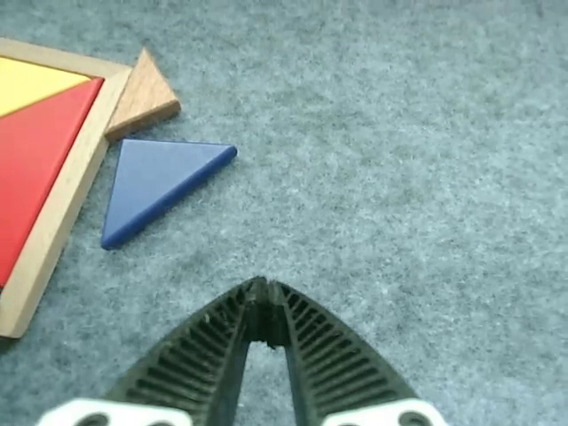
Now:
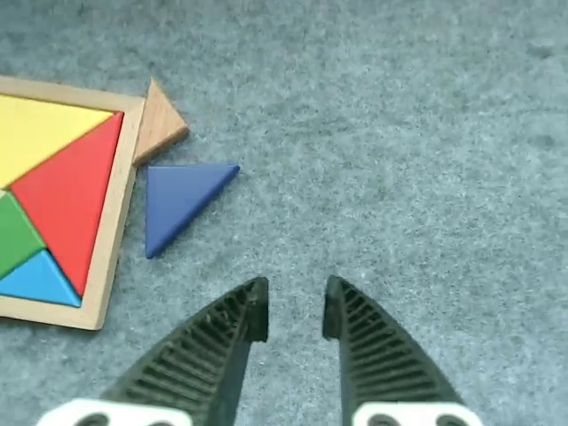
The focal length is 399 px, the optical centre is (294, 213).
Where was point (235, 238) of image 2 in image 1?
[222, 234]
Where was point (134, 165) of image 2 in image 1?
[106, 137]
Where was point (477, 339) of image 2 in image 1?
[534, 390]
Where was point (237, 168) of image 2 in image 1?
[233, 150]
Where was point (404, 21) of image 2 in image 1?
[428, 26]
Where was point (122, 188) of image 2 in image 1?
[85, 160]
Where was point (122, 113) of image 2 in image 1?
[101, 79]
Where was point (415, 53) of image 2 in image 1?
[441, 57]
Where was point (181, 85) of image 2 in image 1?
[177, 64]
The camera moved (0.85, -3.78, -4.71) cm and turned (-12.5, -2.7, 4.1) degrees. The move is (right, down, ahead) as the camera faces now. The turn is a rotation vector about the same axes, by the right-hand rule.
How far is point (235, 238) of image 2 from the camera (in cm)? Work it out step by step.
Same point in image 1: (222, 234)
Lens distortion: small
With the camera's turn undone = (222, 234) rotated by (12.5, 2.7, -4.1) degrees = (239, 151)
Disparity in y = 151 - 238 = -87 px
Pixels from centre = 151 - 213 = -62 px
Depth = (focal length * move down - pixels from centre * move ahead) / disparity = (399 * (-3.78) - (-62) * (-4.71)) / (-87) = (-1508.22 - 292.02) / (-87) = -1800.24 / (-87) = 20.7 cm
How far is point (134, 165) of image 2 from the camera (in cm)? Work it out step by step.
Same point in image 1: (106, 137)
Lens distortion: small
With the camera's turn undone = (106, 137) rotated by (12.5, 2.7, -4.1) degrees = (109, 58)
Disparity in y = 58 - 165 = -107 px
Pixels from centre = 58 - 213 = -155 px
Depth = (focal length * move down - pixels from centre * move ahead) / disparity = (399 * (-3.78) - (-155) * (-4.71)) / (-107) = (-1508.22 - 730.05) / (-107) = -2238.27 / (-107) = 20.9 cm
